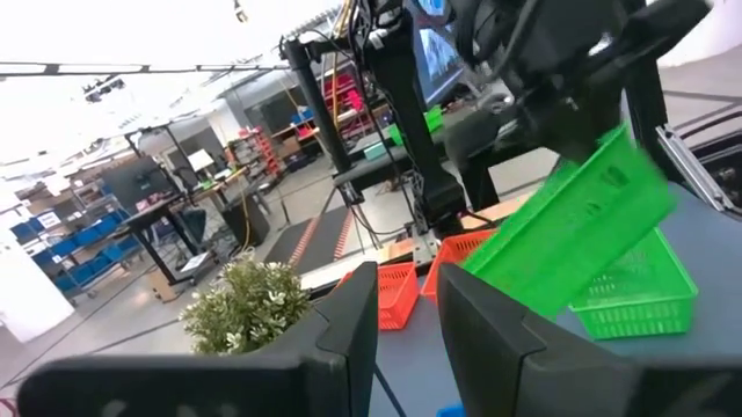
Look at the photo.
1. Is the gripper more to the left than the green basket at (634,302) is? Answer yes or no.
Yes.
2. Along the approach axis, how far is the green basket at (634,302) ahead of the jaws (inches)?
About 8.9 inches.
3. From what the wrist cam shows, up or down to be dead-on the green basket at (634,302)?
Down.
